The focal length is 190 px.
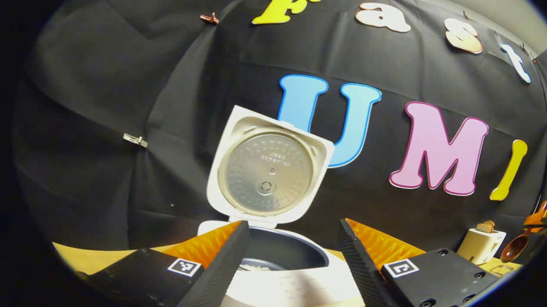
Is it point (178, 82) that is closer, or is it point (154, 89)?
point (154, 89)

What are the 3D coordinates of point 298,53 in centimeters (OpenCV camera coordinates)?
(8.5, -42.8, 62.3)

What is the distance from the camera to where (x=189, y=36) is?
2.188 feet

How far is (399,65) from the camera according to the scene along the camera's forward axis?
488 millimetres

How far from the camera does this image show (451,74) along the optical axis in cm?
40.1

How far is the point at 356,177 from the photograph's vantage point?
0.54 metres

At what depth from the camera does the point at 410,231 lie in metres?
0.48

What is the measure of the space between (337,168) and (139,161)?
70.8 centimetres

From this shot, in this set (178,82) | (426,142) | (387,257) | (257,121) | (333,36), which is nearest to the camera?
(387,257)

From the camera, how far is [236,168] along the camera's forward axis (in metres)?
0.39

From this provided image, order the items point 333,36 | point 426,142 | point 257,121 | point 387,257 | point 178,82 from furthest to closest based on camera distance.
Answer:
point 178,82 → point 333,36 → point 426,142 → point 257,121 → point 387,257

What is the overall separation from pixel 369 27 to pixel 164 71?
869 millimetres

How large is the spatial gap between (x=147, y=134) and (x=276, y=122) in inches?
21.98

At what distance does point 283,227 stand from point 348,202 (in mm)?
246

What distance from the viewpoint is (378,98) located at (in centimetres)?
51.0

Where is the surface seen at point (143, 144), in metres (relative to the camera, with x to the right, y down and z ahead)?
(-0.493, -0.024, 0.600)

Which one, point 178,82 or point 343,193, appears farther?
point 178,82

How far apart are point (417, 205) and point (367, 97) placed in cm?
44.6

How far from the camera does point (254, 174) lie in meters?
0.40

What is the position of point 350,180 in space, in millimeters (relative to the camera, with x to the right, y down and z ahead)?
(235, 101, 549)

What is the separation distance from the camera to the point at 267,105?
0.64m

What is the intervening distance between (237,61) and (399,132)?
698 mm
